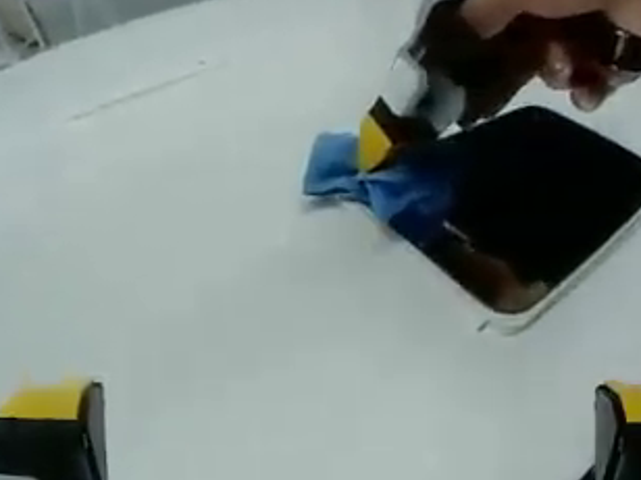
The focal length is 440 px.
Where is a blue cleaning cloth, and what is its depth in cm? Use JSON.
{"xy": [406, 196], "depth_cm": 26.9}
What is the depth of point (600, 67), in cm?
17.8
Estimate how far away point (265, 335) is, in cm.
23.4
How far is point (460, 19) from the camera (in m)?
0.191
